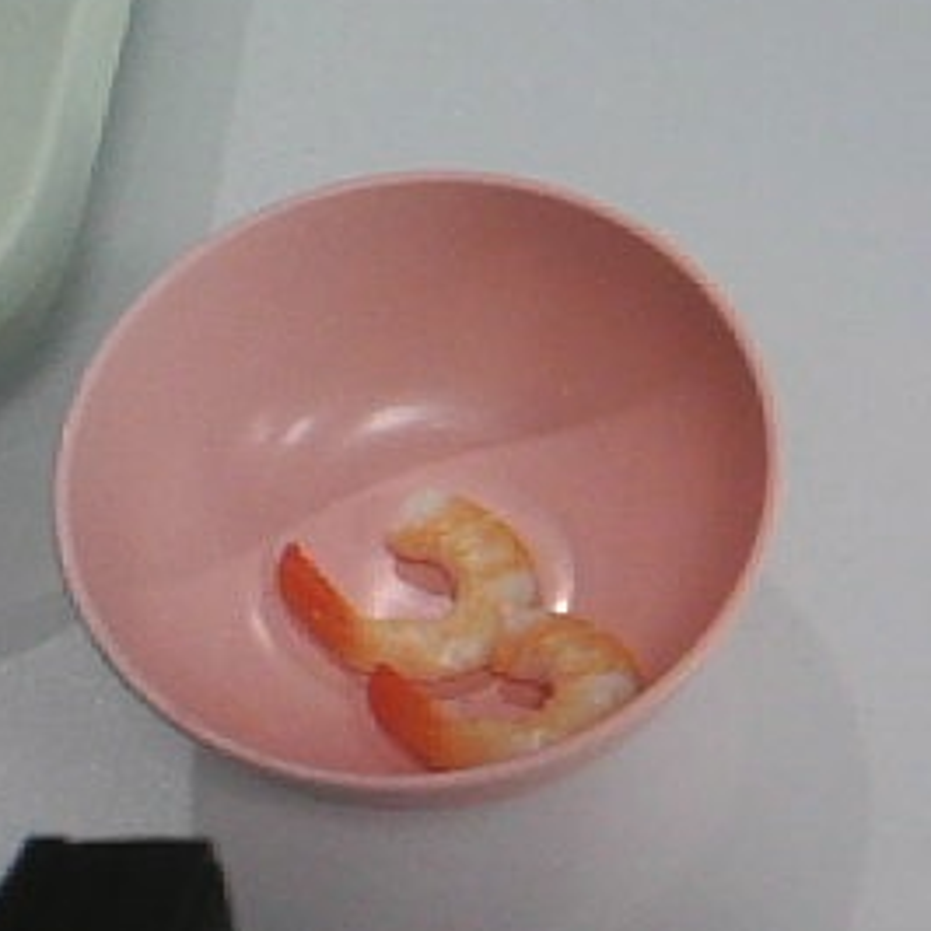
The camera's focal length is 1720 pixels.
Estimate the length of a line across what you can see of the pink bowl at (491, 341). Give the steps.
Real span ≈ 13.1 cm
Edge pixels: (57, 490), (775, 490)
Span in pixels = 775 - 57 = 718 px
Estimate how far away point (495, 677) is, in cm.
35.1
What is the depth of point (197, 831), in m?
0.350
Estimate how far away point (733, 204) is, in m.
0.425
